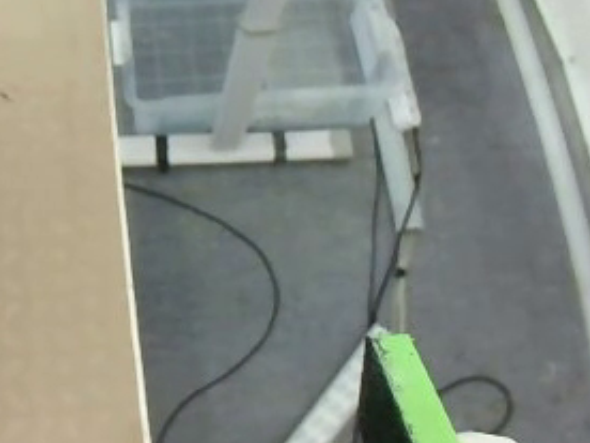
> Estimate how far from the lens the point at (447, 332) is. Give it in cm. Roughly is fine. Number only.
144
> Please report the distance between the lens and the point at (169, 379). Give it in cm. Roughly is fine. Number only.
131
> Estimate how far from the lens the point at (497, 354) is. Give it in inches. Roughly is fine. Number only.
57
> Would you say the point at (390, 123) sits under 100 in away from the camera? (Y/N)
Y.
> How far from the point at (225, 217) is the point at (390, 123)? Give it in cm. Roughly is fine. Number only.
39
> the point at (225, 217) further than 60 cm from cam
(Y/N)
Y.
